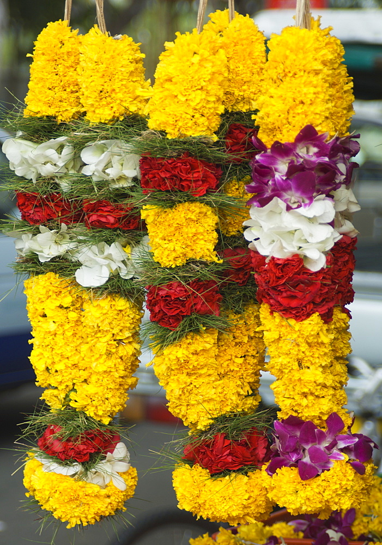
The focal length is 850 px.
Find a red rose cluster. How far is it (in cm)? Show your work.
Location: (307, 283)
Endpoints: (258, 290), (351, 275)
Span in the image = √((351 - 258)² + (290 - 275)²) = 94 px
Physical span ≈ 10.7 cm
Distance = focal length × physical span / span in the image = 850 × 10.7 / 94 = 96.8 cm
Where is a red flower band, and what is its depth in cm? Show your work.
Location: (230, 452)
Endpoints: (183, 457), (268, 447)
Span in the image = √((268 - 183)² + (457 - 447)²) = 86 px
Physical span ≈ 10.3 cm
Distance = focal length × physical span / span in the image = 850 × 10.3 / 86 = 101.8 cm
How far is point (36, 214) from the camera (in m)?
1.090
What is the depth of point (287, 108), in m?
0.949
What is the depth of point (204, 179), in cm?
98.9
